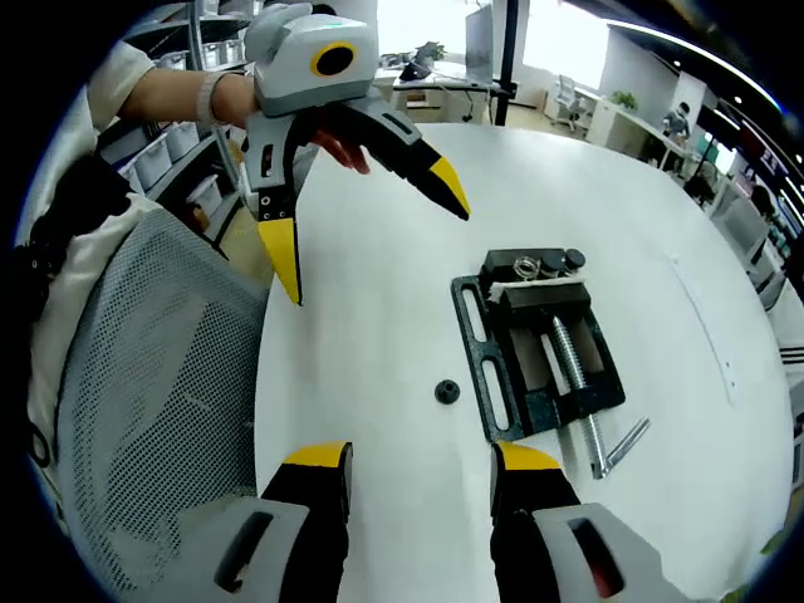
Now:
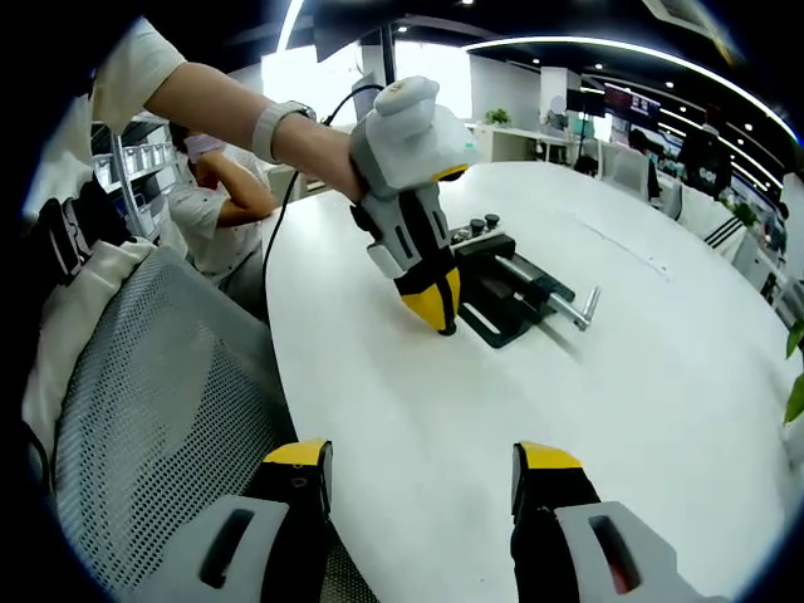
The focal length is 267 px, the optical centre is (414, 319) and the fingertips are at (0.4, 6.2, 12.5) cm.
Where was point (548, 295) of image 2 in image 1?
[581, 415]
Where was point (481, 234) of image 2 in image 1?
[552, 277]
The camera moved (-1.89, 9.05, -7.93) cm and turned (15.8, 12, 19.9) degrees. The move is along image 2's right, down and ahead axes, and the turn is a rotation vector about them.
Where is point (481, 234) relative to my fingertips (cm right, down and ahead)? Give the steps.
Same point in image 1: (552, 277)
Lens distortion: small
Corrected for the turn = (552, 277) rotated by (-15.8, -12, -19.9) degrees = (478, 319)
Shift in y = 319 - 234 = 85 px
Pixels from centre = 319 - 319 = 0 px
Depth = (focal length · move down - pixels from centre · move ahead) / shift = (267 · 9.05 - 0 · (-7.93)) / 85 = (2416.35 - 0) / 85 = 2416.35 / 85 = 28.4 cm
Right of the camera ≈ 7.6 cm
Down from the camera ≈ -9.7 cm
From the fingertips = (right, down, depth) - fingertips = (7.6, -9.7, 28.4) - (0.4, 6.2, 12.5) = (7.2, -15.9, 15.9) cm
Would closing now pinch that exact spot? no
